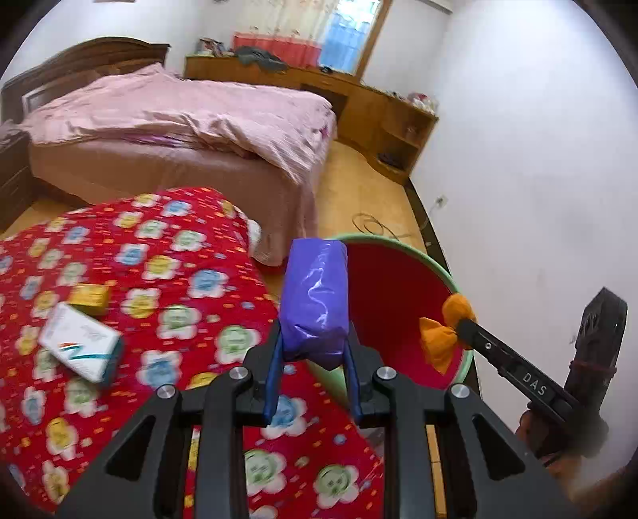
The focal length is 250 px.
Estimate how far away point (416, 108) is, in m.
1.84
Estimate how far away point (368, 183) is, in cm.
205.9
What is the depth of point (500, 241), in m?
0.90
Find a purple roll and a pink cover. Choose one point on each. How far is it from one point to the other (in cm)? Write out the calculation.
Purple roll: at (313, 312), depth ≈ 10.3 cm
Pink cover: at (282, 125), depth ≈ 72.2 cm
Gap in the image plane ≈ 49.6 cm
Depth gap = 72.2 - 10.3 = 61.9 cm
Distance = √(gap in the image plane² + depth gap²) = √(49.6² + 61.9²) = 79.3 cm
